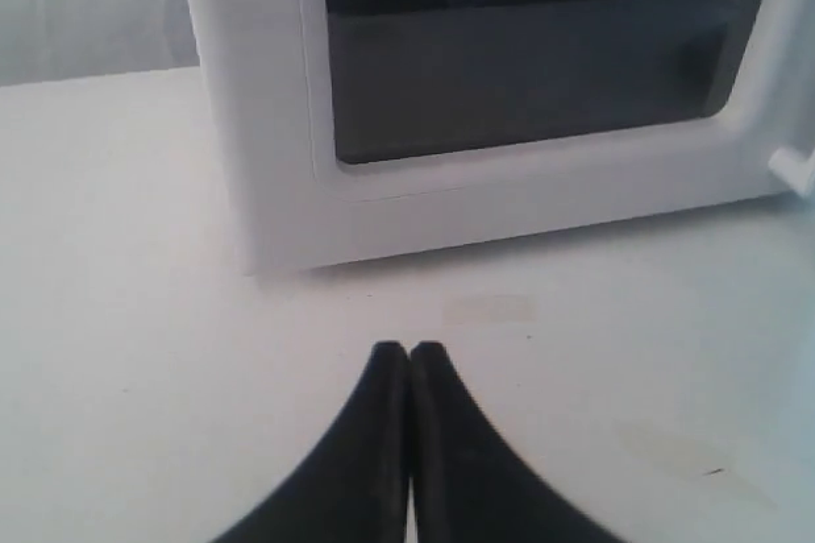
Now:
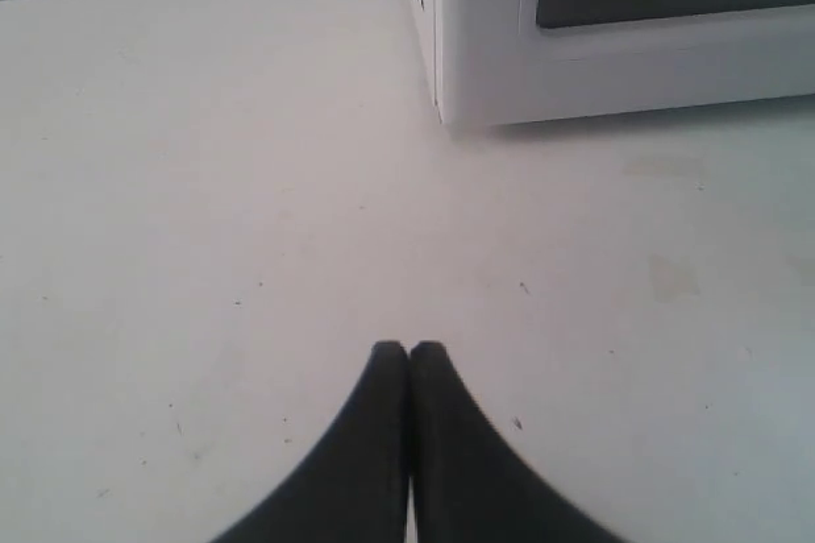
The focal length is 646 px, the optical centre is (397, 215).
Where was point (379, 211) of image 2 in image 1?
[149, 397]
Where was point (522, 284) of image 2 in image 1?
hidden
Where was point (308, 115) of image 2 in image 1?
[81, 258]
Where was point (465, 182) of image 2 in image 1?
[266, 343]
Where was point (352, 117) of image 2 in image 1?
[137, 259]
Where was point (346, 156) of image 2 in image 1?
[120, 314]
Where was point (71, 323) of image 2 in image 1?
out of view
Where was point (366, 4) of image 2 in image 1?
[180, 111]
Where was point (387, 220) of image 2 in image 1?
[157, 411]
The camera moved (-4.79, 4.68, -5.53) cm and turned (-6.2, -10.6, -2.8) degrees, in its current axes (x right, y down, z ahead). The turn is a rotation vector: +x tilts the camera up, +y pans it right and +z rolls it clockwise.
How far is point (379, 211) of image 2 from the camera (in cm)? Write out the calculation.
Same point in image 1: (149, 397)
Lens distortion: small
Without the rotation = (149, 397) rotated by (6.2, 10.6, 2.8) degrees = (276, 308)
Disparity in x = 276 - 379 = -103 px
Pixels from centre = 276 - 397 = -121 px
Depth = (focal length * move right - pixels from centre * move ahead) / disparity = (646 * (-4.79) - (-121) * (-5.53)) / (-103) = (-3094.34 - 669.13) / (-103) = -3763.47 / (-103) = 36.5 cm
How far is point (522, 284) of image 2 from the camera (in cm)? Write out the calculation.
Same point in image 1: hidden, so can't triangulate
Depth by eye ~ 32.1 cm
